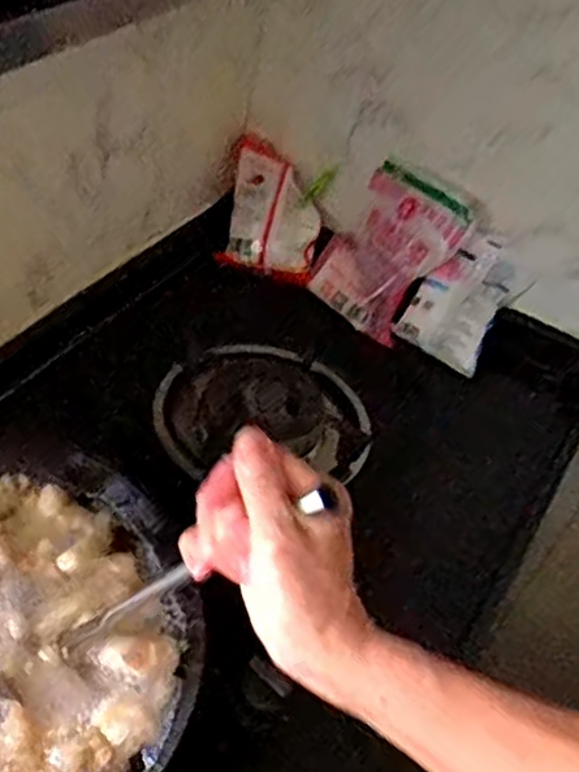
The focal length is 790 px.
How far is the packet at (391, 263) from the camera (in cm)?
103.1
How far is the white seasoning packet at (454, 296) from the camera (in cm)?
99.6
